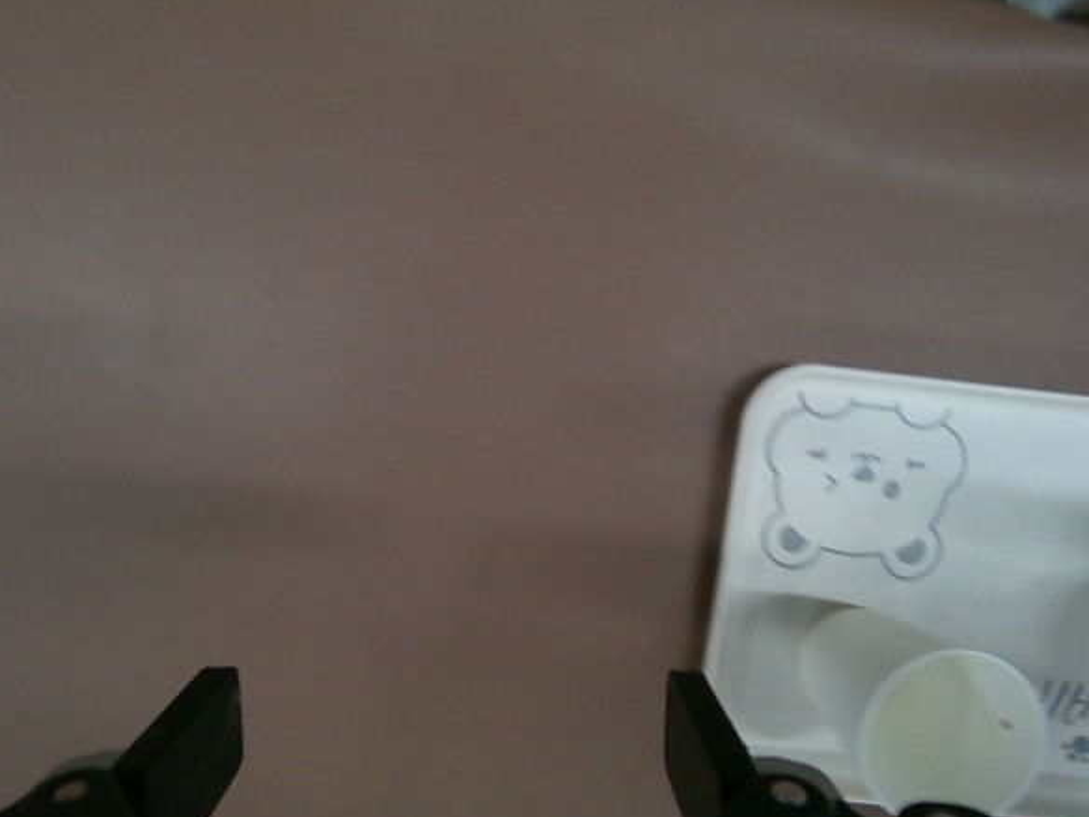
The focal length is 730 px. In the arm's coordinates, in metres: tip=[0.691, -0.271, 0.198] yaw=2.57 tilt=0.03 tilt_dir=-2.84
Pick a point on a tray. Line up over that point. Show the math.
Tray: at (1015, 541)
Going straight down, the gripper lands at: (471, 532)
Gap right in the picture ≈ 0.279 m
Gap up in the picture ≈ -0.012 m
Picture right, in the arm's axes = (cos(yaw), sin(yaw)) = (cos(2.57), sin(2.57)) = (-0.841, 0.541)
Picture up, in the arm's axes = (-sin(yaw), cos(yaw)) = (-0.541, -0.841)
Move = gap right * picture right + gap up * picture up = 0.279 * (-0.841, 0.541) + (-0.012) * (-0.541, -0.841) = (-0.228, 0.161) m
New position = tip + move = (0.691, -0.271) + (-0.228, 0.161) = (0.463, -0.110) m
Distance to move = sqrt((-0.228)^2 + 0.161^2) = 0.279 m
Lined up to begin with (within 0.02 m)? 0.279 >= 0.02, so no
